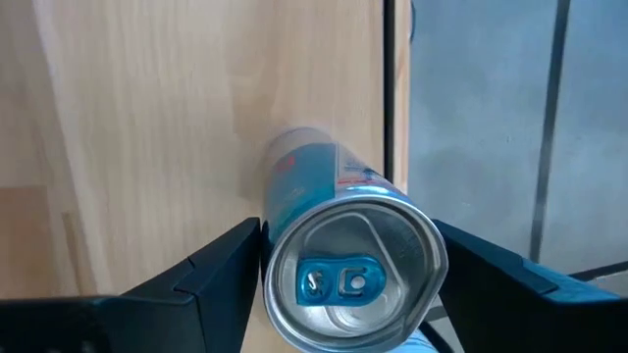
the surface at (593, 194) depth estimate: 1618 mm
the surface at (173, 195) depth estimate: 196 mm
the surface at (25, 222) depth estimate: 214 mm
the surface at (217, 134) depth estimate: 196 mm
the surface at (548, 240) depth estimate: 1594 mm
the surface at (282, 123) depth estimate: 206 mm
